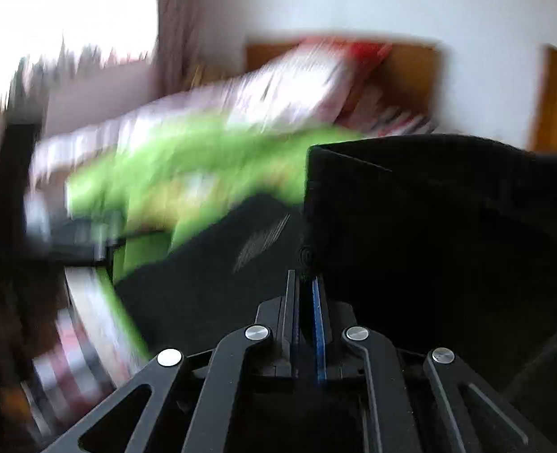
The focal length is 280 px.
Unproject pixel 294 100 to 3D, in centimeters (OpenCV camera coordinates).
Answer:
(6.6, -57.2, 117.0)

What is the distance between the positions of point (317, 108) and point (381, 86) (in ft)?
2.02

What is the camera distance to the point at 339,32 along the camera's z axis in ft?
4.59

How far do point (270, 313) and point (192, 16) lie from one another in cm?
260.0

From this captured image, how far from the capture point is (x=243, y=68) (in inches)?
78.20

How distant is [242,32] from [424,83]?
1.49 meters

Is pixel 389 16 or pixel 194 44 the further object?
pixel 194 44

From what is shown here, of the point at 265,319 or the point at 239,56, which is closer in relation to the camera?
the point at 265,319

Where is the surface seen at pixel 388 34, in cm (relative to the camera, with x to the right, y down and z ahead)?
(61.4, -109.7, 121.4)

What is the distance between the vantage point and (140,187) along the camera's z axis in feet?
1.36

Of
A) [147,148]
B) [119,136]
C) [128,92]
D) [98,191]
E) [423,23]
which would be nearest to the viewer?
[98,191]

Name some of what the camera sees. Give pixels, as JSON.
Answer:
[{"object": "pants", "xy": [456, 250]}]

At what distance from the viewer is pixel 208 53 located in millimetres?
2169

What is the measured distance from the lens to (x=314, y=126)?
1058mm

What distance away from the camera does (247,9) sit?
1677 mm

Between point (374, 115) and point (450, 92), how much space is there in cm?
47.9

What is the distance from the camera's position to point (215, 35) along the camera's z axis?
199.8cm

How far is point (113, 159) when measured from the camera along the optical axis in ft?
1.68
